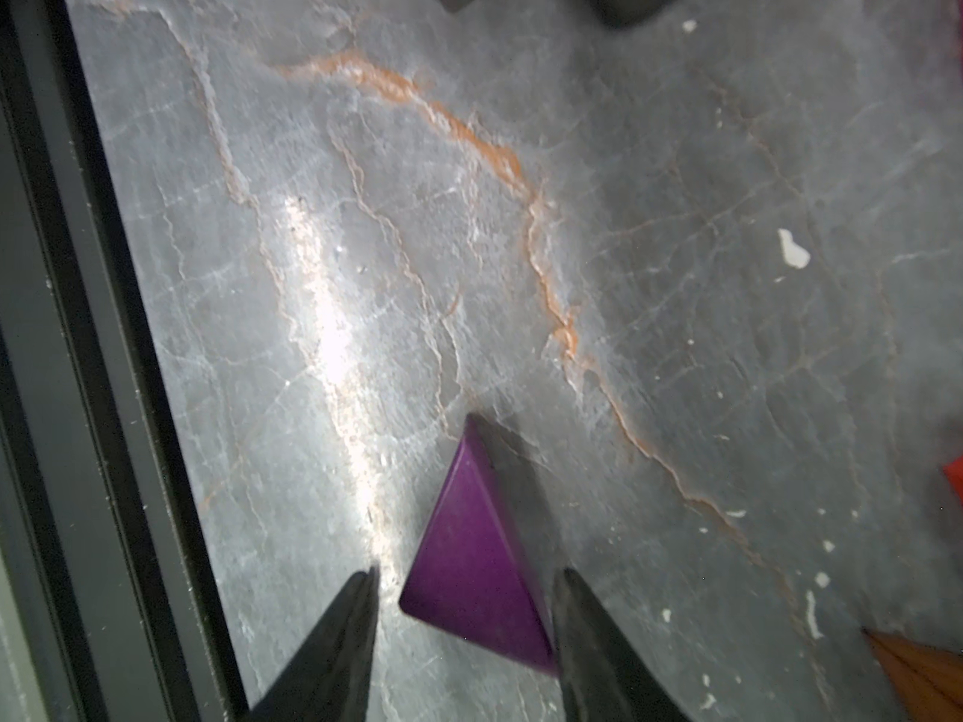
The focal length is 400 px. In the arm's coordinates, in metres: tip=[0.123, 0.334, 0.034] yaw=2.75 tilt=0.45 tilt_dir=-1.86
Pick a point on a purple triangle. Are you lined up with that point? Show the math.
Purple triangle: pixel (470, 563)
Where the gripper would land: (467, 585)
Offset right in the picture ≈ 0.000 m
Offset up in the picture ≈ 0.004 m
Picture right, in the arm's axes = (cos(yaw), sin(yaw)) = (cos(2.75), sin(2.75)) = (-0.924, 0.382)
Picture up, in the arm's axes = (-sin(yaw), cos(yaw)) = (-0.382, -0.924)
Move = offset right × picture right + offset up × picture up = 0.000 × (-0.924, 0.382) + 0.004 × (-0.382, -0.924) = (-0.002, -0.004) m
New position = tip + move = (0.123, 0.334) + (-0.002, -0.004) = (0.121, 0.330) m
Length of the move = √((-0.002)² + (-0.004)²) = 0.004 m
Lined up (within 0.02 m)? 0.004 < 0.02, so yes
